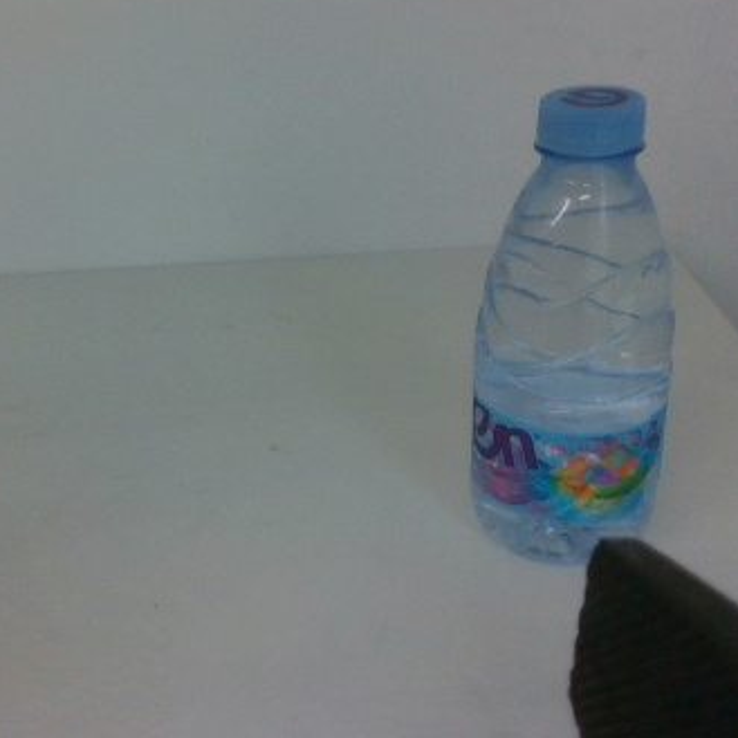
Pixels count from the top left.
Query: Claim one: the blue cap near 593,113 is bigger than the bottle near 577,315. Claim two: the bottle near 577,315 is bigger than the blue cap near 593,113. Which claim is true, claim one or claim two?
Result: claim two
Query: If the ratio of the length of the bottle near 577,315 to the length of the blue cap near 593,113 were reported as greater than 1, would that be an error?
Result: no
